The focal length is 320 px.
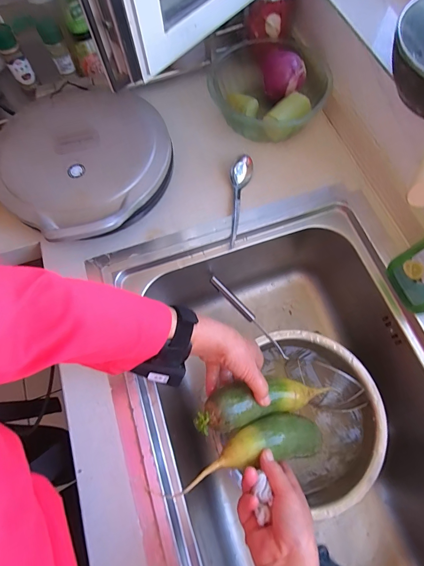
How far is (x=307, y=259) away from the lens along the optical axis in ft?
2.22

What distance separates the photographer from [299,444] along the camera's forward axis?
0.42 m

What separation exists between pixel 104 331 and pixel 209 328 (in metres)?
0.12

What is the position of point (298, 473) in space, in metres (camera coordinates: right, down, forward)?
(0.151, 0.329, 0.570)

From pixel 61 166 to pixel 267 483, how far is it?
1.646ft

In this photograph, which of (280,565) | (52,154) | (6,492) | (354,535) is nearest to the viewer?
(6,492)

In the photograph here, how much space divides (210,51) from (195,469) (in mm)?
817

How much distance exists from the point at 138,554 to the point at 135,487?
0.225 feet

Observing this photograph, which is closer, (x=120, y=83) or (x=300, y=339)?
(x=120, y=83)

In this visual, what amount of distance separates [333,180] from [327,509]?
53.4 centimetres

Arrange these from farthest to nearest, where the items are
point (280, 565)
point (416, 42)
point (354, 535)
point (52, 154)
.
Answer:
point (354, 535)
point (52, 154)
point (416, 42)
point (280, 565)

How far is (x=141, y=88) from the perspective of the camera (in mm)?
637

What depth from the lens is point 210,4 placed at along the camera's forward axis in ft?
1.31

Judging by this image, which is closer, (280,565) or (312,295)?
(280,565)

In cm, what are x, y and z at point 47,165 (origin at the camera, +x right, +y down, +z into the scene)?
(-25.1, -18.0, 48.7)

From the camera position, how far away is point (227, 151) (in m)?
0.60

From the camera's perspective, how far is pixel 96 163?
0.48m

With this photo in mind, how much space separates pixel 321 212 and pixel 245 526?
455 millimetres

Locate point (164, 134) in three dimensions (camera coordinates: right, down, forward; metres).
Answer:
(-0.074, -0.236, 0.497)

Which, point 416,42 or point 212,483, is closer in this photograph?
point 416,42

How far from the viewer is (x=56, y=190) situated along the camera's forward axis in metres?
0.47

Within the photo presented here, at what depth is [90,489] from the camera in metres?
0.42

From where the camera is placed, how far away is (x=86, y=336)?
285 mm
